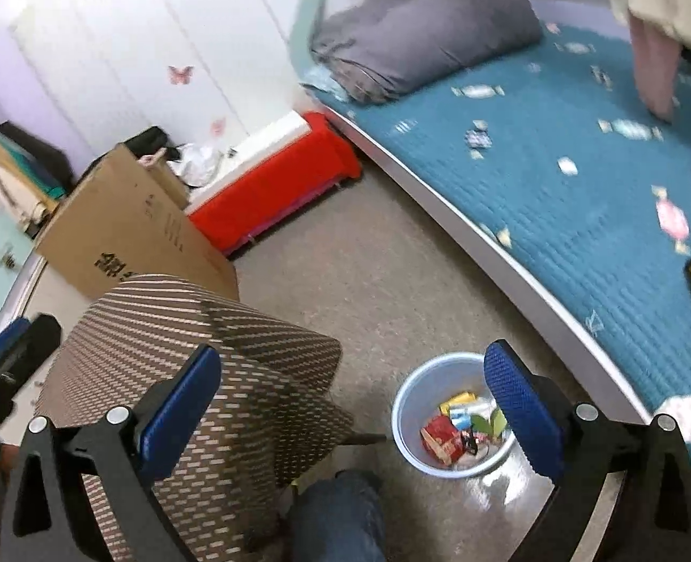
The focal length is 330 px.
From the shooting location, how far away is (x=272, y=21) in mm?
1184

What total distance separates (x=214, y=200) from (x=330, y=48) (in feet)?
2.716

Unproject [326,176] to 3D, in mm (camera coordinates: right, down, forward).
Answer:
(-88, -484, 1470)

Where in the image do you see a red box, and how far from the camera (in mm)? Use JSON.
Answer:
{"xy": [271, 189], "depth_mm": 1418}

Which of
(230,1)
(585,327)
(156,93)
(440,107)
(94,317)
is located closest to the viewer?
(585,327)

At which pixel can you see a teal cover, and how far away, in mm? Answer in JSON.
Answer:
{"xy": [591, 189], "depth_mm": 484}

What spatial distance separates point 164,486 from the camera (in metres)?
0.196

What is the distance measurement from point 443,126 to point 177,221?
105.2 centimetres

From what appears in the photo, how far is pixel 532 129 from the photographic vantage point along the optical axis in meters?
0.653

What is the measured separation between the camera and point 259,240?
1638mm

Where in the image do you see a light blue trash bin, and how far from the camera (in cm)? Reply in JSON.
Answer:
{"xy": [450, 416], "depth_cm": 72.8}

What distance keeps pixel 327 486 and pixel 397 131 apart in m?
0.896

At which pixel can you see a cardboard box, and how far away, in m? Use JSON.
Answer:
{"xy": [127, 232], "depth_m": 0.954}

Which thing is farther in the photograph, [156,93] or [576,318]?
[156,93]

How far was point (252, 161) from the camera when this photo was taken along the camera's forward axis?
1.353 metres

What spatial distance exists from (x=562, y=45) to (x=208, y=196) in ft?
5.498

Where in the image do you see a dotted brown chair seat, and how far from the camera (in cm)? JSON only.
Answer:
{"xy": [257, 430], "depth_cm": 24.7}

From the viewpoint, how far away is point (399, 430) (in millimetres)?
590

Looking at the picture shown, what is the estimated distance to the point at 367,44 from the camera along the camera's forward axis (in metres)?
0.921

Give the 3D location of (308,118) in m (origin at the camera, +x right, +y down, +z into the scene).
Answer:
(-0.182, -0.765, 1.424)

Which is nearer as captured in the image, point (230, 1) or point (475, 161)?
point (475, 161)

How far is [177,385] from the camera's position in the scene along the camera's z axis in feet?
0.284
